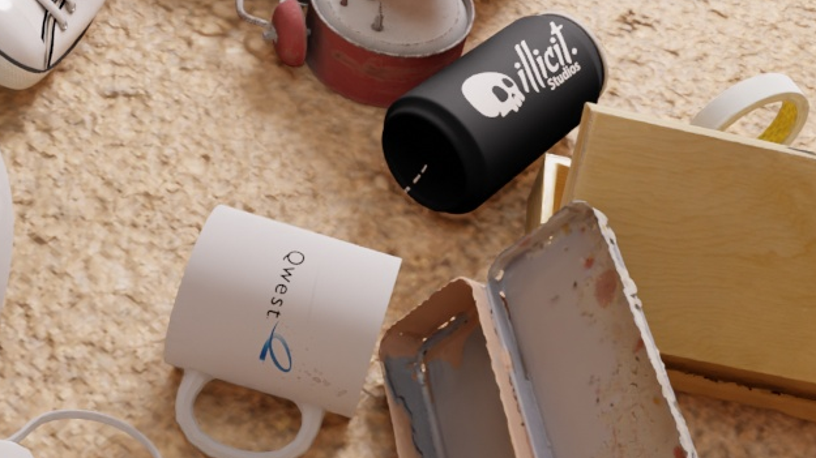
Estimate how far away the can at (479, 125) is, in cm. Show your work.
Edge pixels: (399, 185), (588, 31)
True size ≈ 15.2 cm
Size in the image = √((588 - 399)² + (185 - 31)²) = 244 px
Focal length ≈ 1200 px
Depth = focal length · true size / size in the image = 1200 · 15.2 / 244 = 74.8 cm
